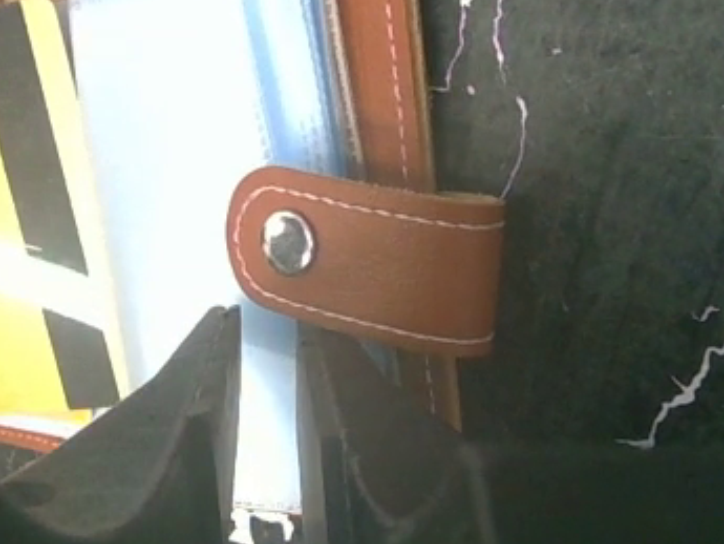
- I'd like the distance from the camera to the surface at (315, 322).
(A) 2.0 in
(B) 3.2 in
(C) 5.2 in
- C
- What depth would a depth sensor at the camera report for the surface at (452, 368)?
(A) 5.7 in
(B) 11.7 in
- A
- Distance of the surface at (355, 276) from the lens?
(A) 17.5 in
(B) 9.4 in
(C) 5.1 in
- C
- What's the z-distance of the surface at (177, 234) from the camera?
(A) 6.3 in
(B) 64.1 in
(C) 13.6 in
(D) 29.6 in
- A
